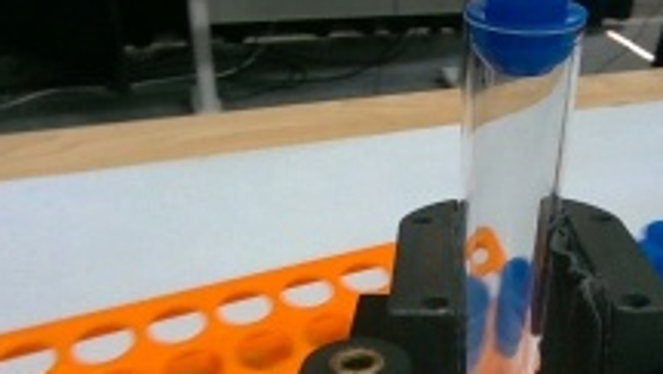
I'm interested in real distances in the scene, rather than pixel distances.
**Question:** Estimate the distance that separates pixel x=584, y=176 and pixel x=507, y=127.
**Answer:** That's roughly 36.7 centimeters.

**Question:** am i right that pixel x=507, y=127 is further from camera than pixel x=584, y=176
Write 1 for yes and 0 for no.
**Answer:** 0

**Question:** What's the depth of pixel x=164, y=7 in this frame?
**Answer:** About 219.4 centimeters.

**Question:** i need the depth for pixel x=566, y=335
**Answer:** Depth: 8.0 centimeters.

